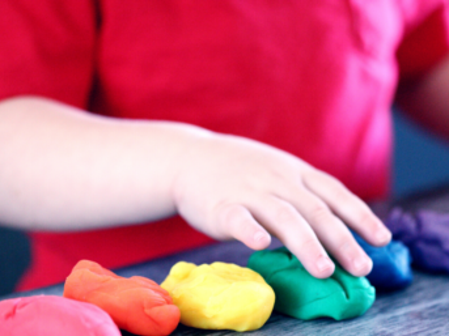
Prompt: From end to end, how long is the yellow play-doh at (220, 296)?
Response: 5.5 centimeters

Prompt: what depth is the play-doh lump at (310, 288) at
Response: 55.2 centimeters

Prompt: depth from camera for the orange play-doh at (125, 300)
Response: 52.8 centimeters

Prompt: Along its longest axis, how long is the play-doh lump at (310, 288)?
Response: 6.4 centimeters

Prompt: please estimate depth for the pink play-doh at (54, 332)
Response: 50.0 centimeters

